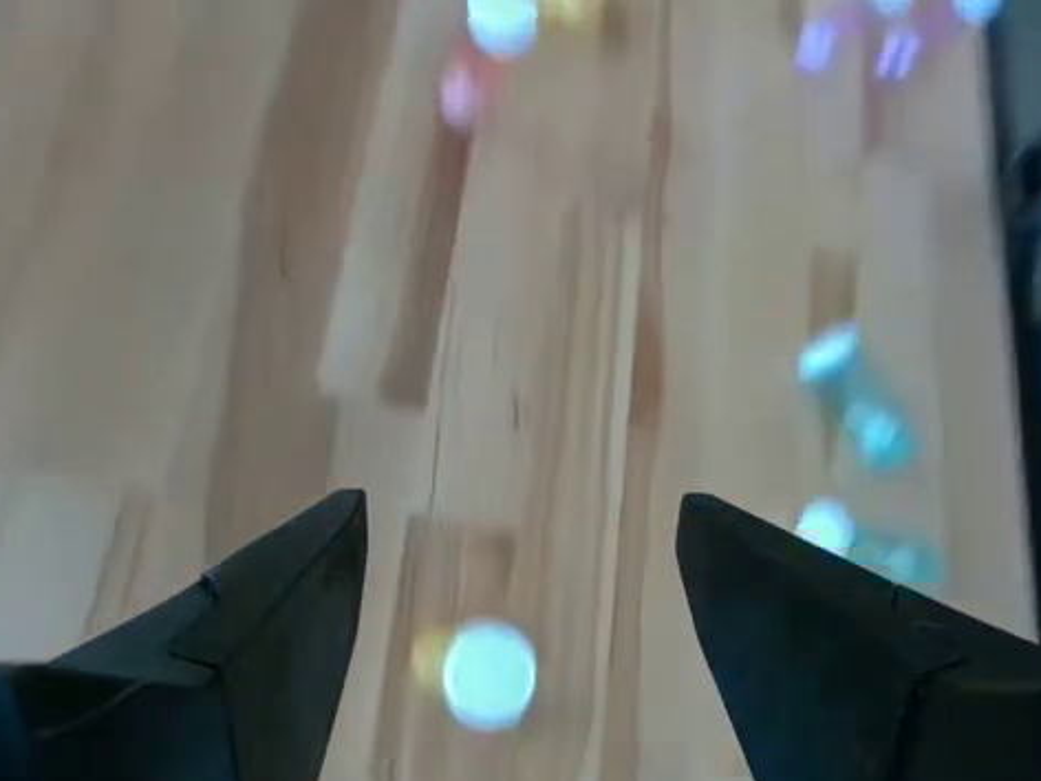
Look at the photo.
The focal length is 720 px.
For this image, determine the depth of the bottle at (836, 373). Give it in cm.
The camera is 34.9 centimetres from the bottle at (836, 373).

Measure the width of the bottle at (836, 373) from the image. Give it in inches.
Roughly 1.2 inches.

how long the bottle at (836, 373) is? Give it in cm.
Estimated 7.7 centimetres.

